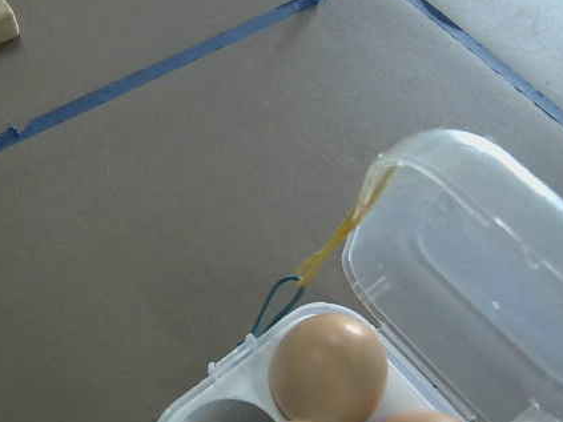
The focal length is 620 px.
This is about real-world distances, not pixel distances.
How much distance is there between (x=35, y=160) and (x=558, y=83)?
12.48 inches

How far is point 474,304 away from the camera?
236 millimetres

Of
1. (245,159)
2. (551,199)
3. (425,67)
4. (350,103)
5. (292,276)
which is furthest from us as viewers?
(425,67)

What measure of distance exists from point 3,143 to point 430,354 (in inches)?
9.17

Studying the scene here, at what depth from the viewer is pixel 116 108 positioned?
0.339m

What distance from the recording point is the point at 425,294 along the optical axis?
244 millimetres

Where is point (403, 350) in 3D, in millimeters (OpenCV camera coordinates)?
(50, 57, 252)

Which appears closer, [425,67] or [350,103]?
[350,103]

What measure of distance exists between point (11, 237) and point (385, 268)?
0.174 m

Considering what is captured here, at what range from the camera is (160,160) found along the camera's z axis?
1.063ft

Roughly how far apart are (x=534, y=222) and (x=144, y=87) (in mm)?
249

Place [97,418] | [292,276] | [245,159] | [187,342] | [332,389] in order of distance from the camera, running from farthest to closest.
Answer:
1. [245,159]
2. [292,276]
3. [187,342]
4. [97,418]
5. [332,389]

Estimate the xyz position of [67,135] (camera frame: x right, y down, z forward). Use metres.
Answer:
(-0.113, -0.040, 0.324)

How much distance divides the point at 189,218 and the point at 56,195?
0.067 metres

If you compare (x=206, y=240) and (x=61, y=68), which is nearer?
(x=206, y=240)

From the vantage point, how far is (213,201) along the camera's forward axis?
31.5 centimetres

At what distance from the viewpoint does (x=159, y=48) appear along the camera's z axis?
1.210ft

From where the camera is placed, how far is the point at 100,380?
0.256 meters

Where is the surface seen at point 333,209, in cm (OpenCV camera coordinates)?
(2.7, -0.1, 32.3)

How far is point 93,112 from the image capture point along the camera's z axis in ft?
1.099

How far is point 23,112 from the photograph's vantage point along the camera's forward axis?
32.8 cm

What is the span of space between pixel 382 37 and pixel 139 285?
0.227 meters
